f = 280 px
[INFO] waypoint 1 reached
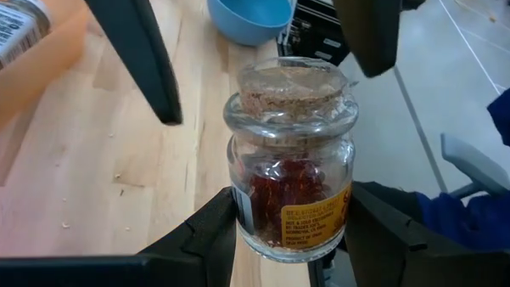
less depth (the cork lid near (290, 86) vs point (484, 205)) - the cork lid near (290, 86)
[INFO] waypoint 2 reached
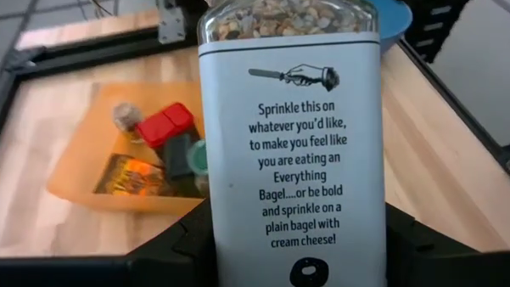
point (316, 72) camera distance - 6.2 centimetres
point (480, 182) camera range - 34.8 centimetres
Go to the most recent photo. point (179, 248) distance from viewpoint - 6.0 centimetres
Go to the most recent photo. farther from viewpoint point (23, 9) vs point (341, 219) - point (23, 9)
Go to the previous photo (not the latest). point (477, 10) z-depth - 442.1 centimetres
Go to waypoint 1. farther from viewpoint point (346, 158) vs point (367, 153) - point (367, 153)
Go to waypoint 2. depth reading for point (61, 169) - 34.3 centimetres
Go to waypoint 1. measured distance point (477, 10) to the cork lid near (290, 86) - 606.8 centimetres
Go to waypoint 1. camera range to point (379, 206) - 8.3 centimetres
